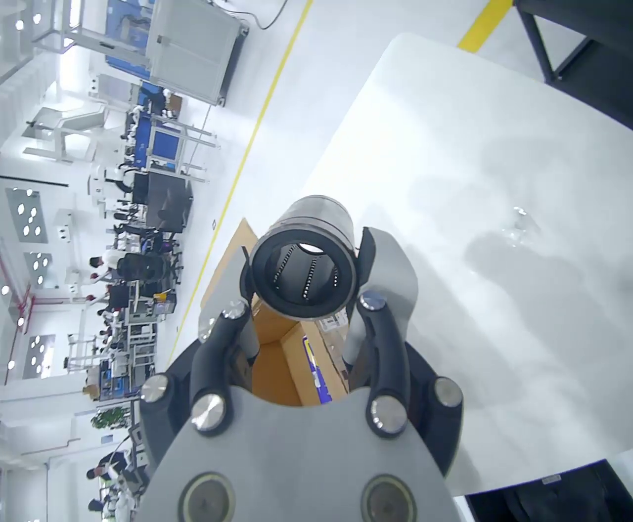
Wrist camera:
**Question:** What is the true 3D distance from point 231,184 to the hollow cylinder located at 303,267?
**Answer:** 293 cm.

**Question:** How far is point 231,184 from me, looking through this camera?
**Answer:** 280 cm.

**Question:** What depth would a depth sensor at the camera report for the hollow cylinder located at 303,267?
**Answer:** 13 cm.

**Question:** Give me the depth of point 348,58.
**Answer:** 134 cm.

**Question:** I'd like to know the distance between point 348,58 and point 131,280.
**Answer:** 426 cm.

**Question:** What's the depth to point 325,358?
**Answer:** 28 cm.

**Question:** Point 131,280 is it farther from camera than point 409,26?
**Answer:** Yes.

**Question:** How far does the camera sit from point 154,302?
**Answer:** 421 cm.

